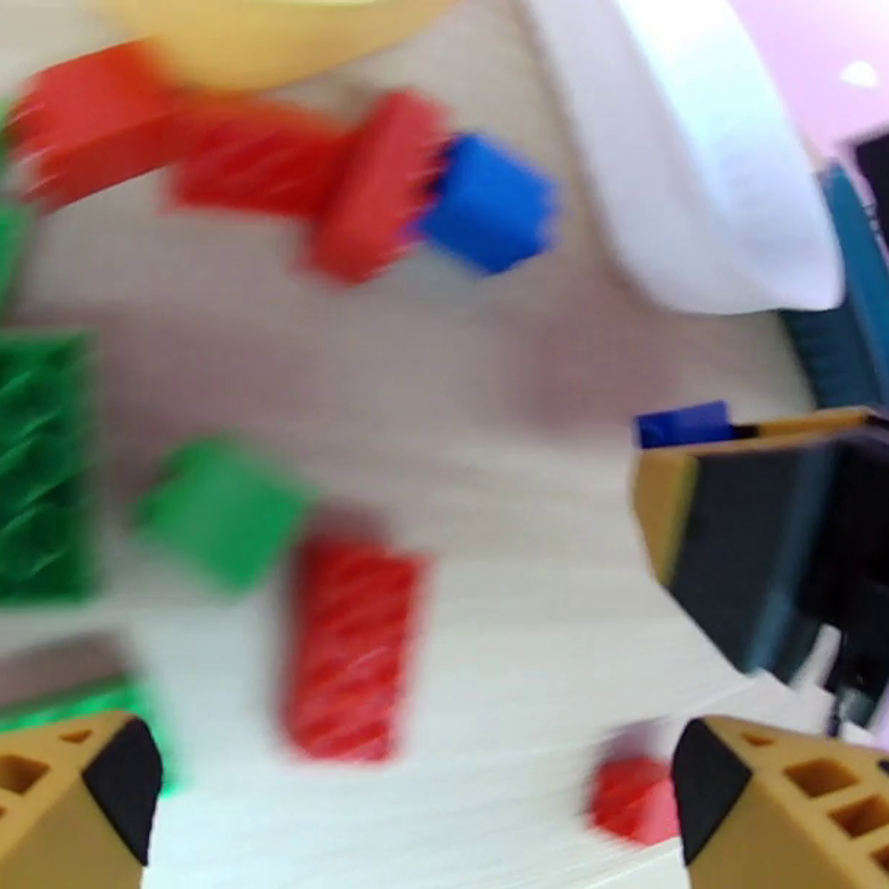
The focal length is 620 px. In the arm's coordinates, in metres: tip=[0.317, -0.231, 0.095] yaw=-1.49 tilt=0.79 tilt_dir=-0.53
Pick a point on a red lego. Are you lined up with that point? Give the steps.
Red lego: pixel (360, 594)
Going straight down, the gripper lands at: (263, 665)
Error right in the picture ≈ 0.021 m
Error up in the picture ≈ 0.022 m
Picture right, in the arm's axes = (cos(yaw), sin(yaw)) = (cos(-1.49), sin(-1.49)) = (0.081, -0.997)
Picture up, in the arm's axes = (-sin(yaw), cos(yaw)) = (0.997, 0.081)
Move = error right · picture right + error up · picture up = 0.021 · (0.081, -0.997) + 0.022 · (0.997, 0.081) = (0.024, -0.019) m
New position = tip + move = (0.317, -0.231) + (0.024, -0.019) = (0.341, -0.250) m
Length of the move = √(0.024² + (-0.019)²) = 0.031 m
Lined up (within 0.02 m)? 0.031 ≥ 0.02, so no
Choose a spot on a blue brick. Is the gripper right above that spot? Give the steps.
Blue brick: pixel (493, 211)
Going straight down, the gripper lands at: (263, 665)
Error right in the picture ≈ 0.057 m
Error up in the picture ≈ 0.139 m
Picture right, in the arm's axes = (cos(yaw), sin(yaw)) = (cos(-1.49), sin(-1.49)) = (0.081, -0.997)
Picture up, in the arm's axes = (-sin(yaw), cos(yaw)) = (0.997, 0.081)
Move = error right · picture right + error up · picture up = 0.057 · (0.081, -0.997) + 0.139 · (0.997, 0.081) = (0.143, -0.046) m
New position = tip + move = (0.317, -0.231) + (0.143, -0.046) = (0.460, -0.277) m
Length of the move = √(0.143² + (-0.046)²) = 0.150 m
Lined up (within 0.02 m)? 0.150 ≥ 0.02, so no
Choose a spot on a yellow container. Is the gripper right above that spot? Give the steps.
Yellow container: pixel (217, 44)
Going straight down, the gripper lands at: (263, 665)
Error right in the picture ≈ -0.038 m
Error up in the picture ≈ 0.173 m
Picture right, in the arm's axes = (cos(yaw), sin(yaw)) = (cos(-1.49), sin(-1.49)) = (0.081, -0.997)
Picture up, in the arm's axes = (-sin(yaw), cos(yaw)) = (0.997, 0.081)
Move = error right · picture right + error up · picture up = -0.038 · (0.081, -0.997) + 0.173 · (0.997, 0.081) = (0.169, 0.052) m
New position = tip + move = (0.317, -0.231) + (0.169, 0.052) = (0.486, -0.179) m
Length of the move = √(0.169² + 0.052²) = 0.177 m
Lined up (within 0.02 m)? 0.177 ≥ 0.02, so no
